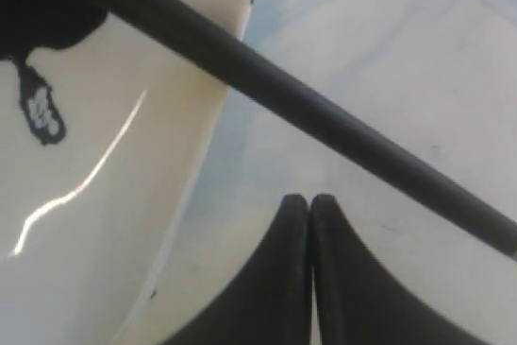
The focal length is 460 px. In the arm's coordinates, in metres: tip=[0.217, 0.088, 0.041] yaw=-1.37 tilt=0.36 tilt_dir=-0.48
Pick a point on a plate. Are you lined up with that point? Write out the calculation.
Plate: pixel (141, 185)
Spot straight below the gripper: (279, 201)
Error right in the image ~ -0.043 m
Error up in the image ~ 0.008 m
Image right, in the arm's axes = (cos(yaw), sin(yaw)) = (cos(-1.37), sin(-1.37)) = (0.199, -0.980)
Image up, in the arm's axes = (-sin(yaw), cos(yaw)) = (0.980, 0.199)
Move = error right * image right + error up * image up = -0.043 * (0.199, -0.980) + 0.008 * (0.980, 0.199) = (-0.001, 0.044) m
Target = tip + move = (0.217, 0.088) + (-0.001, 0.044) = (0.216, 0.132) m
Length of the move = sqrt((-0.001)**2 + 0.044**2) = 0.044 m
Lined up (within 0.02 m)? 0.044 >= 0.02, so no
